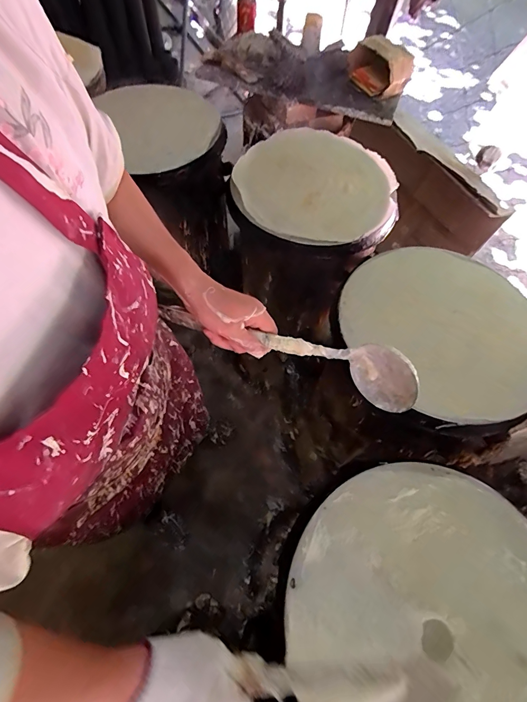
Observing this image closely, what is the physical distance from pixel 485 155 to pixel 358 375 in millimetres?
1361

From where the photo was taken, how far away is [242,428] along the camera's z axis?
1.387 m

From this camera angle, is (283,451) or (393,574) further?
(283,451)

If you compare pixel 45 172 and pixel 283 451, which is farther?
pixel 283 451

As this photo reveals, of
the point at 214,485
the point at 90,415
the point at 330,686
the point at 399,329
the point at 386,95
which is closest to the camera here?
the point at 90,415

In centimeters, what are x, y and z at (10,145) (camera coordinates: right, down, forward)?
(-13.7, -11.1, 19.7)

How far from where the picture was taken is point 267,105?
1103 mm

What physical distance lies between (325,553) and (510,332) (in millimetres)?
514

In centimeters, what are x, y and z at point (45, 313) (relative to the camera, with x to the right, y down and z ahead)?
(-14.0, -2.4, 23.3)

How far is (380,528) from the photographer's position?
50.6cm

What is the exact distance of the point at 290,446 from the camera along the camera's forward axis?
4.480ft

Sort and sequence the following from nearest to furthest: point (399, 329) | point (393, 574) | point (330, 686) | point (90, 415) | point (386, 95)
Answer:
1. point (90, 415)
2. point (330, 686)
3. point (393, 574)
4. point (399, 329)
5. point (386, 95)

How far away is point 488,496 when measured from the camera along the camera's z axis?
54.4 cm

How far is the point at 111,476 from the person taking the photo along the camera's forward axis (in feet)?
1.494

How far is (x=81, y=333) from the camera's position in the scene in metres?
0.266

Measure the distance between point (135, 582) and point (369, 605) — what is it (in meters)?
0.977

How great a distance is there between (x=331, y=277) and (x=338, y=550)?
0.654m

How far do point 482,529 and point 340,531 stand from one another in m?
0.206

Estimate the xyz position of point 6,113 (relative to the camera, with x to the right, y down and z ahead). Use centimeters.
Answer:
(-13.7, -12.7, 19.4)

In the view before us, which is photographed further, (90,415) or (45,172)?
(90,415)

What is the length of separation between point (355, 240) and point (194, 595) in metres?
1.153

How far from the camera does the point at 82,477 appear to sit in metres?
0.297

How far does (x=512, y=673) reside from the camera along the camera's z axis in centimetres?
43.0
